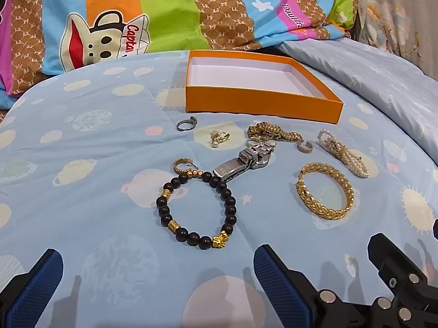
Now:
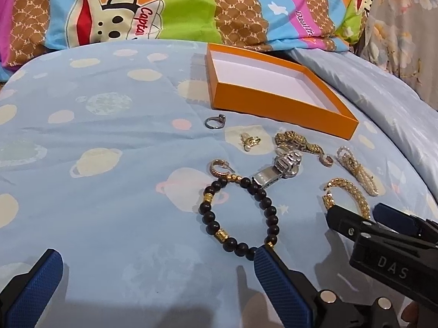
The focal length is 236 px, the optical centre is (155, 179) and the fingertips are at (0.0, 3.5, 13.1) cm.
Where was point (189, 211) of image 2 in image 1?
[147, 207]
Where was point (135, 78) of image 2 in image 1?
[119, 94]
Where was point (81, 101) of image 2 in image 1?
[69, 121]
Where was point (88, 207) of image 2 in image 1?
[63, 210]
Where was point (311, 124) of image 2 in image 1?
[292, 113]
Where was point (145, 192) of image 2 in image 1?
[111, 193]
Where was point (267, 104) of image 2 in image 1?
[243, 100]
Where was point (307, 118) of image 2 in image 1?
[288, 108]
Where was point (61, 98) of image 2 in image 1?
[53, 120]
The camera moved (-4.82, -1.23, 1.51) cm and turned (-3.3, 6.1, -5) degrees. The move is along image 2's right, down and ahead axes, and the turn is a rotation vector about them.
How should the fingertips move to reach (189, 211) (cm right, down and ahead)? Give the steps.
Match in image 1: (147, 207)
Lens distortion: small
With the camera's turn undone = (147, 207) rotated by (3.3, -6.1, 5) degrees = (120, 192)
Disparity in x = 120 - 189 = -69 px
Pixels from centre = 120 - 155 = -35 px
Depth = (focal length * move right - pixels from centre * move ahead) / disparity = (236 * (-4.82) - (-35) * 1.51) / (-69) = (-1137.52 - (-52.85)) / (-69) = -1084.67 / (-69) = 15.7 cm
Right of the camera = (x - centre x) * depth / focal length = (189 - 155) * 15.7 / 236 = 2.3 cm
Down from the camera = (y - centre y) * depth / focal length = (211 - 179) * 15.7 / 236 = 2.1 cm
Offset = (right, down, depth) - fingertips = (2.3, 2.1, 15.7) - (0.0, 3.5, 13.1) = (2.3, -1.4, 2.6) cm
Would closing now pinch that exact spot? no
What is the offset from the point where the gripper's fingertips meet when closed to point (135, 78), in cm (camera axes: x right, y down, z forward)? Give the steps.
Match in image 1: (119, 94)
Lens distortion: small
With the camera's turn undone = (119, 94) rotated by (3.3, -6.1, 5) degrees = (100, 72)
Disparity in x = 100 - 135 = -35 px
Pixels from centre = 100 - 155 = -55 px
Depth = (focal length * move right - pixels from centre * move ahead) / disparity = (236 * (-4.82) - (-55) * 1.51) / (-35) = (-1137.52 - (-83.05)) / (-35) = -1054.47 / (-35) = 30.1 cm
Right of the camera ≈ -2.7 cm
Down from the camera ≈ -13.9 cm
Offset = (right, down, depth) - fingertips = (-2.7, -13.9, 30.1) - (0.0, 3.5, 13.1) = (-2.7, -17.4, 17.0) cm
Would closing now pinch that exact spot? no
